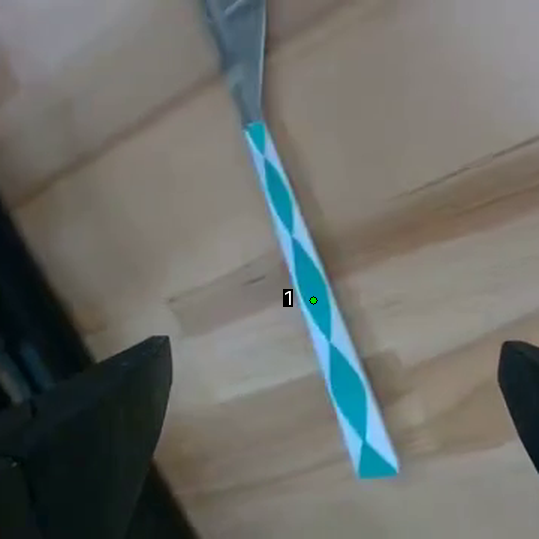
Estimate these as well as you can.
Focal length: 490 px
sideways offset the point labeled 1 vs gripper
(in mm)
Around 4 millimetres left.

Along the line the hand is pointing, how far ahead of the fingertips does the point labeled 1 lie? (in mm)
About 43 millimetres along the axis.

